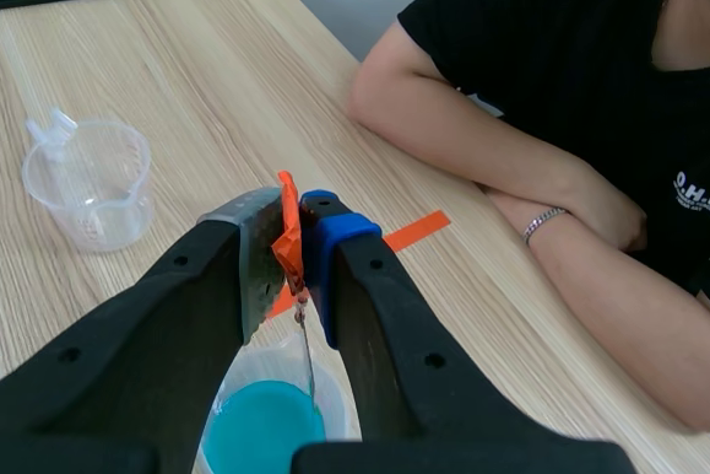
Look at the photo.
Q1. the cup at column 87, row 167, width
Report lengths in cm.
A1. My estimate is 9.0 cm.

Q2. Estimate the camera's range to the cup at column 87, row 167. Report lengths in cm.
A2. That's 42.7 cm.

